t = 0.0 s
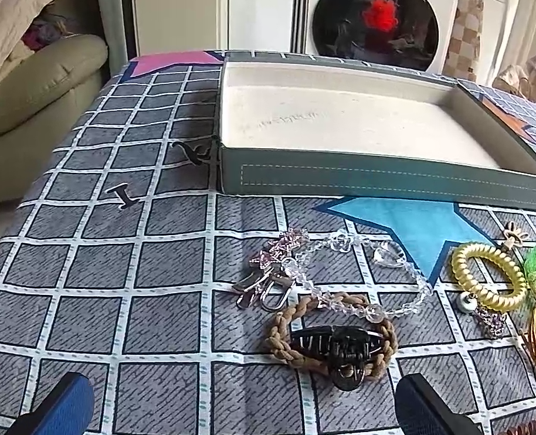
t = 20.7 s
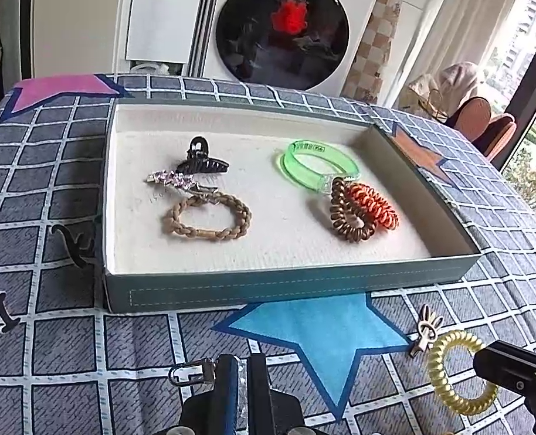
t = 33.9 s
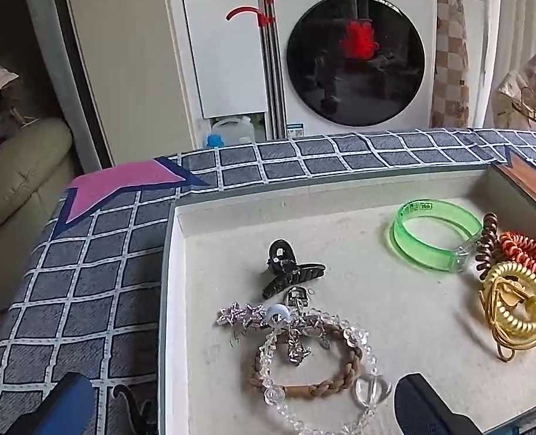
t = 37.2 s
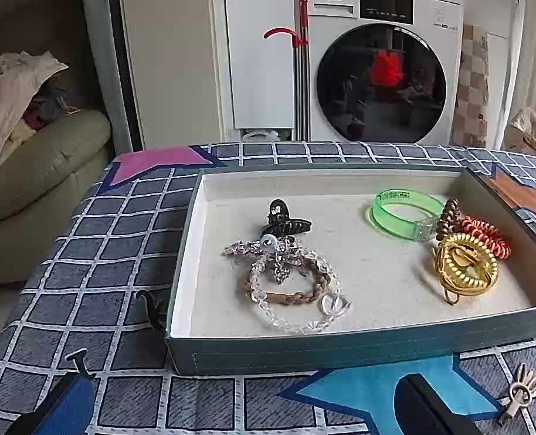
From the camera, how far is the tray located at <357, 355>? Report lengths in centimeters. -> 19.1
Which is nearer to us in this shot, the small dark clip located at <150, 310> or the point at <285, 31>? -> small dark clip located at <150, 310>
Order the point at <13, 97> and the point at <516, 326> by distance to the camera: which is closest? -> point at <516, 326>
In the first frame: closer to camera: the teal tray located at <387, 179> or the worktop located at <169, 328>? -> worktop
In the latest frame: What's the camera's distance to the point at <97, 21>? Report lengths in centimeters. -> 89.7
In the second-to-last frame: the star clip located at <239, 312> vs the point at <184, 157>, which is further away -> point at <184, 157>
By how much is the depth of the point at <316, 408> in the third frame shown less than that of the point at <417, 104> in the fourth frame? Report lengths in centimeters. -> 110.3
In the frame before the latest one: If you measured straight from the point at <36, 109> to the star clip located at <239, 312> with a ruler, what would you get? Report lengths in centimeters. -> 112.4
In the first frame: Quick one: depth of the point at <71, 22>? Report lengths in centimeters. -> 97.8
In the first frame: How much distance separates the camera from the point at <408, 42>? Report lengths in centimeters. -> 123.6
